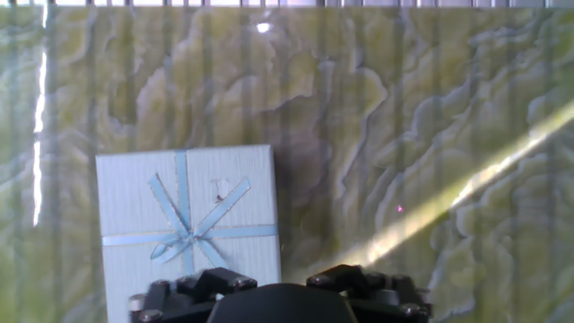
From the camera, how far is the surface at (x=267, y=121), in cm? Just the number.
41.8
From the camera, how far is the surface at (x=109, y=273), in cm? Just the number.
34.4
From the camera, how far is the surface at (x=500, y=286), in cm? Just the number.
42.5
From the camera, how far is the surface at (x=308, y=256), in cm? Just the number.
42.0
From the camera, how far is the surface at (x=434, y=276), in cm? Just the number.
42.3
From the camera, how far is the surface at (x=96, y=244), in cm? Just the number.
41.7
